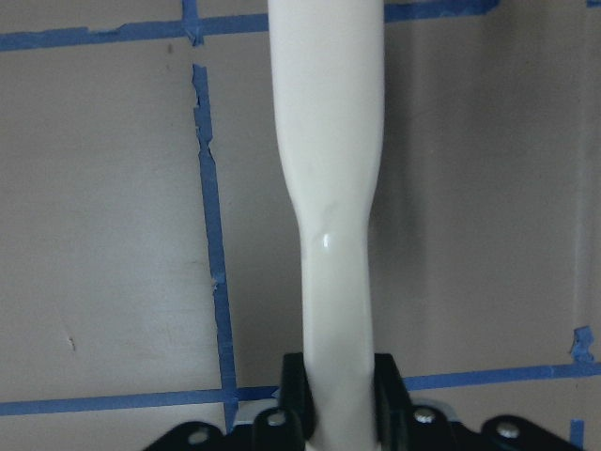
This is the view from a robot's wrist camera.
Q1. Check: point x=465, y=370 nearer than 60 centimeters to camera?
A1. Yes.

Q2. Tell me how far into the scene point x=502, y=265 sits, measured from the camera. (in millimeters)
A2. Close to 285 millimeters.

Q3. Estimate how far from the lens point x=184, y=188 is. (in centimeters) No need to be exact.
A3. 28 centimeters from the camera.

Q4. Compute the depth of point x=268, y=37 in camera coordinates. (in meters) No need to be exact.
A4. Depth: 0.26 meters.

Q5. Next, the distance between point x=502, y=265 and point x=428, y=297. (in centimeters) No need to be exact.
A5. ~5 centimeters

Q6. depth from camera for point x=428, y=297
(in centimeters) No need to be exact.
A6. About 29 centimeters.

